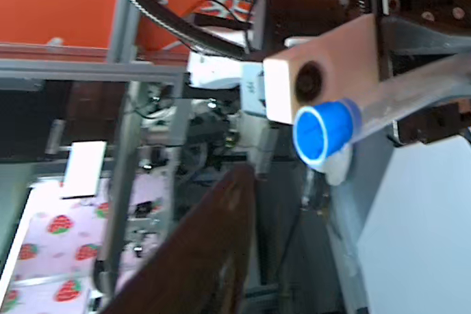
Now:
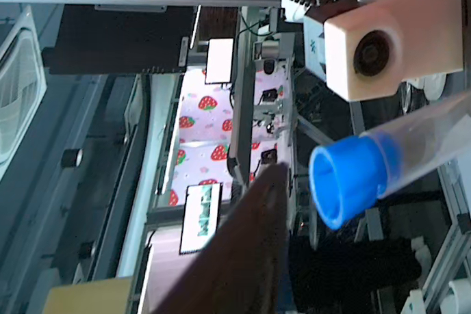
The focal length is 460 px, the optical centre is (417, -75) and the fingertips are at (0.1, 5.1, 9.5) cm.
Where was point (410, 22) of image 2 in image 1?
[338, 54]
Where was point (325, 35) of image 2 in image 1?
[265, 72]
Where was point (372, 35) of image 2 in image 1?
[309, 66]
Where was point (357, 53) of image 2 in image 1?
[297, 82]
